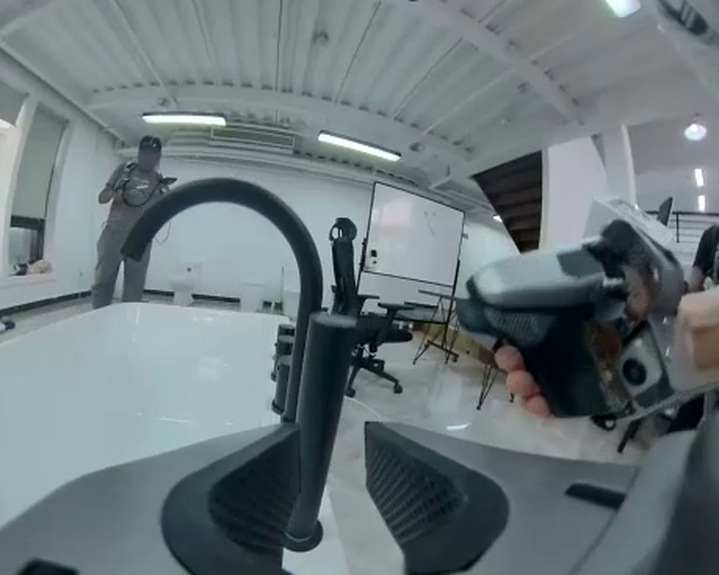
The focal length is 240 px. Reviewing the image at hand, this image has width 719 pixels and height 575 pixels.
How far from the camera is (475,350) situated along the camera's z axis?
9.177 feet

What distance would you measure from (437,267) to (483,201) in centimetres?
293.2

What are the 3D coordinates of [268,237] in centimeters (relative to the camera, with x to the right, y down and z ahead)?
(-155.3, -89.5, 388.9)

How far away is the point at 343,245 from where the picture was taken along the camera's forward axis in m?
1.53

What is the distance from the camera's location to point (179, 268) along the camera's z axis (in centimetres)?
312.4

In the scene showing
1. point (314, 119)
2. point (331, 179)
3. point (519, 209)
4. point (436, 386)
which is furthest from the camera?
point (331, 179)

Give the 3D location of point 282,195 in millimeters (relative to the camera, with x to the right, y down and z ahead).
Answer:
(-1301, -1637, 3885)

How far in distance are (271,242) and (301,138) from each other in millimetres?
1796

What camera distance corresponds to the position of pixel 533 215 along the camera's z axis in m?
3.40

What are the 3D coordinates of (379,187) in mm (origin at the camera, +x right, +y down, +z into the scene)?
(207, -972, 2240)

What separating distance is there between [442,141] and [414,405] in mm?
3395

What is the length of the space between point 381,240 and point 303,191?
94.66 inches

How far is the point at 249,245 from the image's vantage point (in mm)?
3791

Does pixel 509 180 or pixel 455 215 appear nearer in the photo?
pixel 455 215

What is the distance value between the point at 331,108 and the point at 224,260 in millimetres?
2847

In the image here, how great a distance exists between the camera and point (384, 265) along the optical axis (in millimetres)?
2357

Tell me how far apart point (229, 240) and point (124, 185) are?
240.7 cm

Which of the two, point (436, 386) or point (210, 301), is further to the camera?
point (210, 301)

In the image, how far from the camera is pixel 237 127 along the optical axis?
9.212ft

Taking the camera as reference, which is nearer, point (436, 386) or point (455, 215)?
point (436, 386)

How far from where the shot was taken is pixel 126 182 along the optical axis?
1288 mm

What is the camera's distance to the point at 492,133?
2.69 m

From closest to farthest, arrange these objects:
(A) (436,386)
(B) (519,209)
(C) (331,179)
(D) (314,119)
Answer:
(A) (436,386), (D) (314,119), (B) (519,209), (C) (331,179)
